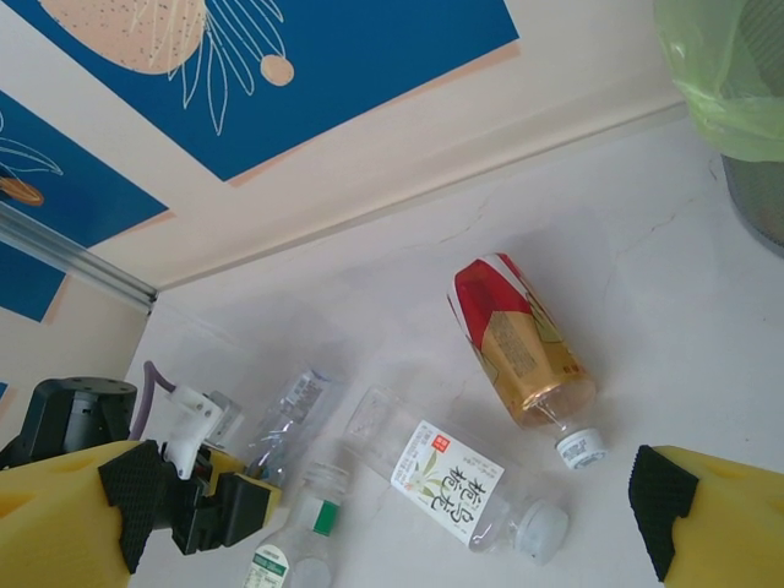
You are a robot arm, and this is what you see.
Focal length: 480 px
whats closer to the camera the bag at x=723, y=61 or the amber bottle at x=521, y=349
the bag
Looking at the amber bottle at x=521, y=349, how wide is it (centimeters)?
6.2 cm
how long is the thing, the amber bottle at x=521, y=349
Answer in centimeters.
17.9 cm
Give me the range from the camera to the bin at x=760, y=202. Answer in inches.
12.6 in
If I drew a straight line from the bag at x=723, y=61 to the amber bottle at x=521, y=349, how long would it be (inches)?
8.3 in
